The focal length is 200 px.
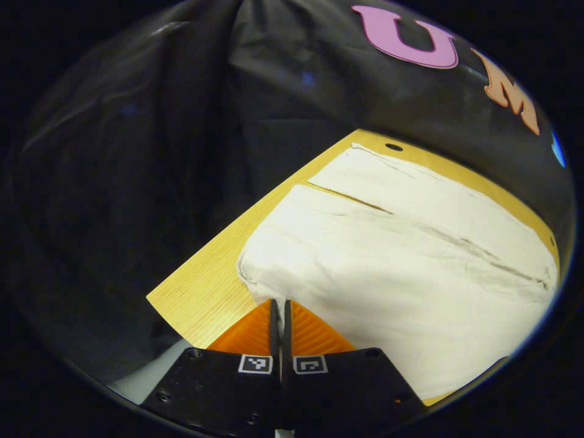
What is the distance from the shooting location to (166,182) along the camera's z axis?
1.343ft

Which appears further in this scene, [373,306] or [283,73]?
[283,73]

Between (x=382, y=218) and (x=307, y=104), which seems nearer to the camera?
(x=382, y=218)

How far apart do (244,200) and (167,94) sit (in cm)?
50.7

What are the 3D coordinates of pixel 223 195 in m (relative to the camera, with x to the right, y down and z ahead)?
(-0.228, -0.090, 0.619)

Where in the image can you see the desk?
(198, 292)

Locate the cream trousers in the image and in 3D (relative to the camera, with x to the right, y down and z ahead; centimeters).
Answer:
(399, 255), at (10.9, 4.1, 17.2)

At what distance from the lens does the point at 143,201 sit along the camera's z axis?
36.3cm

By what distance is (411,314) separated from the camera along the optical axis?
4.93 inches

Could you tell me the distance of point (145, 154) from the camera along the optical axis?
321 millimetres

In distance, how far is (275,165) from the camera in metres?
0.747

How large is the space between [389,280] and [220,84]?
669mm

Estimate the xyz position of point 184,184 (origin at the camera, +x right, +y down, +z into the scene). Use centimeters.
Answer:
(-29.1, -10.8, 46.5)

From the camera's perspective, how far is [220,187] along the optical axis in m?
0.595

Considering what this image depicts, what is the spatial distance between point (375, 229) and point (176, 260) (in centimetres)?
53.9

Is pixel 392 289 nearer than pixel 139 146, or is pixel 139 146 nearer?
pixel 392 289

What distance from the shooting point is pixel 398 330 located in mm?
117

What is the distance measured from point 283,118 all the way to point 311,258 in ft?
1.999

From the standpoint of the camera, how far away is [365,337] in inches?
4.63
